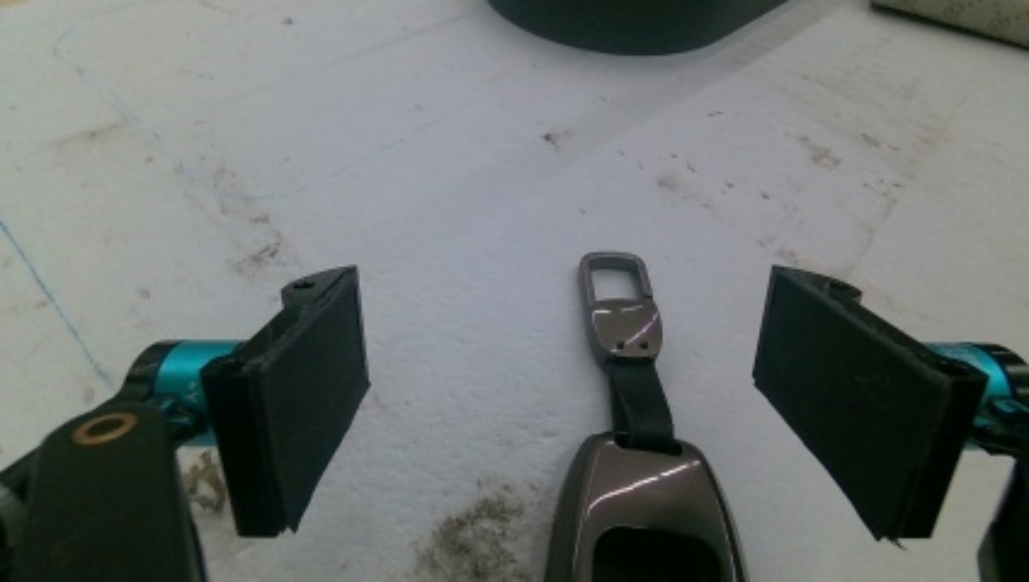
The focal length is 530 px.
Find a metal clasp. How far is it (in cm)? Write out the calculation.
Position in the image: (622, 321)
Edges: (585, 312), (655, 300)
Size in pixels = √((655 − 585)² + (312 − 300)²) = 71 px
True size ≈ 2.3 cm
Depth = focal length × true size / size in pixels = 530 × 2.3 / 71 = 17.2 cm
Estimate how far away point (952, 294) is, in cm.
18.3
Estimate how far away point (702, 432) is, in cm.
14.5
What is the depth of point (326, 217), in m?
0.185
